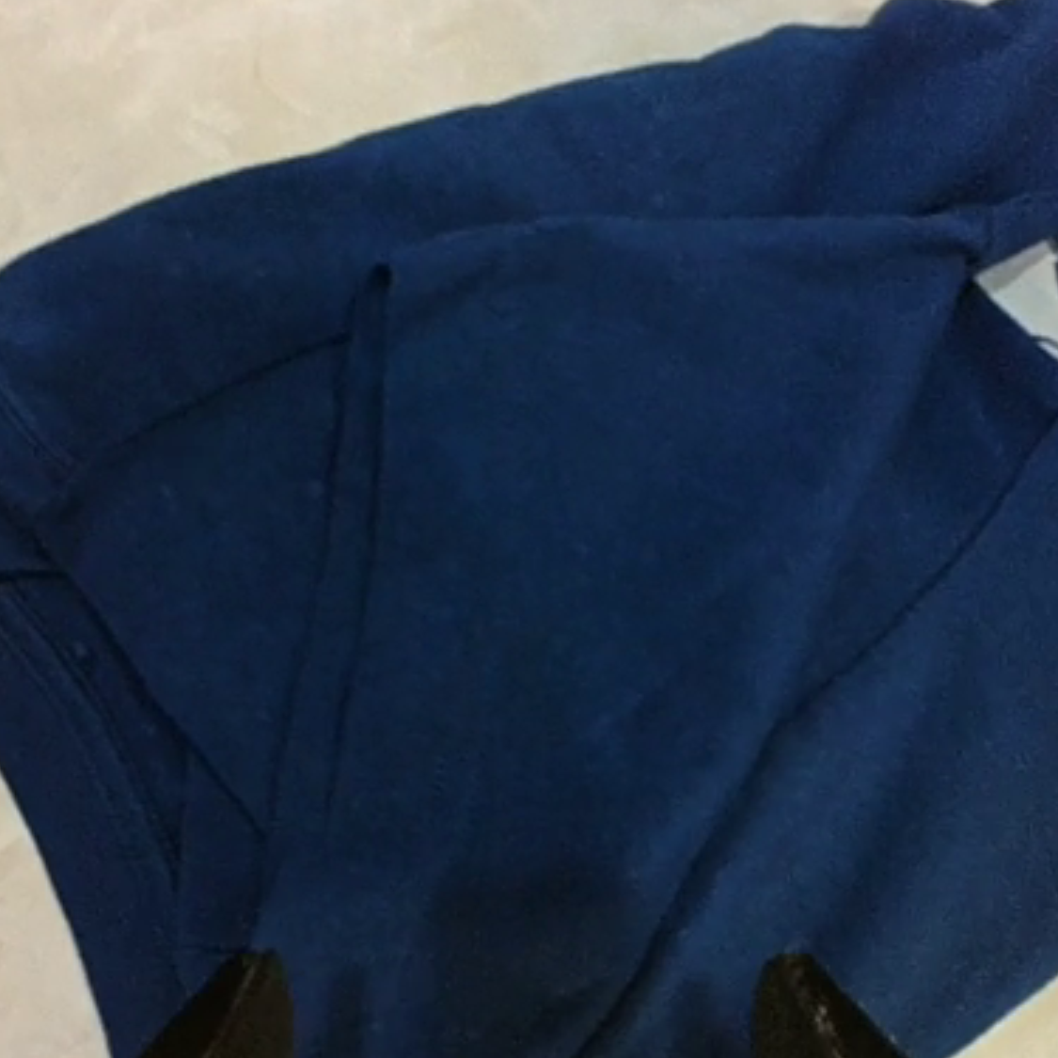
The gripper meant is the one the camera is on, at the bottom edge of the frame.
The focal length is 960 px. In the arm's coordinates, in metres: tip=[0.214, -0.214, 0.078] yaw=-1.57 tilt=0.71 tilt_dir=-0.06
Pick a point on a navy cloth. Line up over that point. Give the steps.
Navy cloth: pixel (514, 565)
Where the gripper would land: (499, 918)
Gap right in the picture: about 0.003 m
Gap up in the picture: about 0.064 m
Picture right, in the arm's axes = (cos(yaw), sin(yaw)) = (cos(-1.57), sin(-1.57)) = (0.001, -1.000)
Picture up, in the arm's axes = (-sin(yaw), cos(yaw)) = (1.000, 0.001)
Move = gap right * picture right + gap up * picture up = 0.003 * (0.001, -1.000) + 0.064 * (1.000, 0.001) = (0.064, -0.003) m
Goal = tip + move = (0.214, -0.214) + (0.064, -0.003) = (0.278, -0.217) m
Distance to move = sqrt(0.064^2 + (-0.003)^2) = 0.064 m
Lined up to begin with (within 0.02 m)? 0.064 >= 0.02, so no
